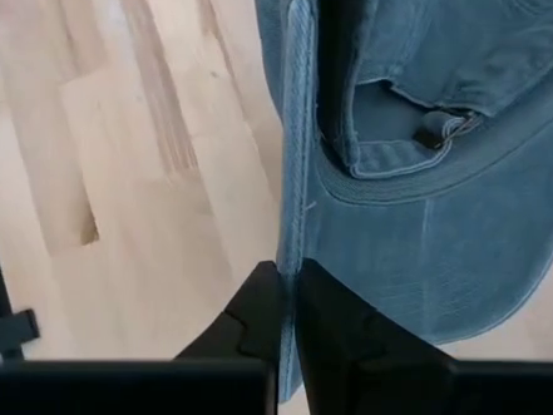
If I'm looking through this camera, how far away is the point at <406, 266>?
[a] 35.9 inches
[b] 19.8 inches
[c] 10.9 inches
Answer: c
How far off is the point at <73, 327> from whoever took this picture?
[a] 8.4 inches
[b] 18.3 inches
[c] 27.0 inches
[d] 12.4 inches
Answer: d
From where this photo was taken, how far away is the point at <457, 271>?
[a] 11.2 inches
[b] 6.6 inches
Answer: a
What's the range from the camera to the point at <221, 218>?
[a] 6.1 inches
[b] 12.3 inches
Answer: b
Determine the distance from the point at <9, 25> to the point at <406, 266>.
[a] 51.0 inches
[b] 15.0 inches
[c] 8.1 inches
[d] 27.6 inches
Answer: b
